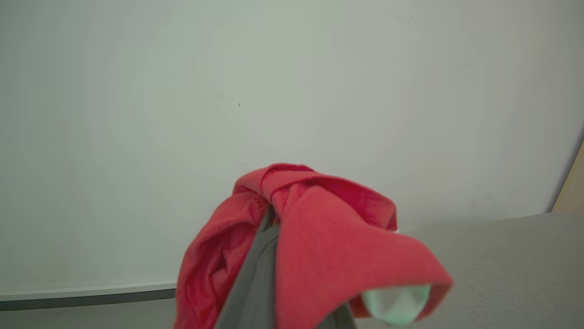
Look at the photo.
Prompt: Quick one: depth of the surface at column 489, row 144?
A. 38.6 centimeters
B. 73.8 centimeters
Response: B

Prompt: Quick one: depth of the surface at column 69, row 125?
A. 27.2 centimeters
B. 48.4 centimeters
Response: B

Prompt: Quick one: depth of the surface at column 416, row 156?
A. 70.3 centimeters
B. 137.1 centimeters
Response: A

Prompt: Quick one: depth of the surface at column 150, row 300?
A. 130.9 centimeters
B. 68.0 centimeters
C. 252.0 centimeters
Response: B

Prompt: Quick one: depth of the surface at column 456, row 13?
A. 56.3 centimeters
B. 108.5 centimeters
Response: A

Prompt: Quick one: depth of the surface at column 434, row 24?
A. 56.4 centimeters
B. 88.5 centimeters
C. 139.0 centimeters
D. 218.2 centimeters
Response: A

